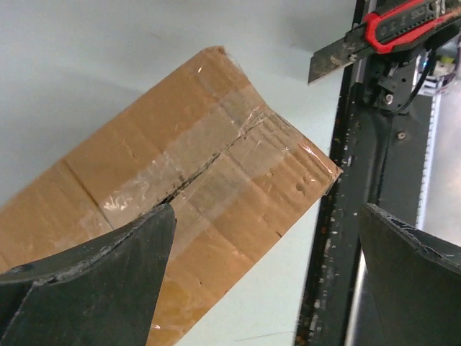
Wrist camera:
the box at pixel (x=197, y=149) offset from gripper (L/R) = 4 cm left
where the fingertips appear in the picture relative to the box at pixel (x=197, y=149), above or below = below
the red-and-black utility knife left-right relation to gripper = right
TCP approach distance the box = 6 cm
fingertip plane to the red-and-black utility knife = 11 cm
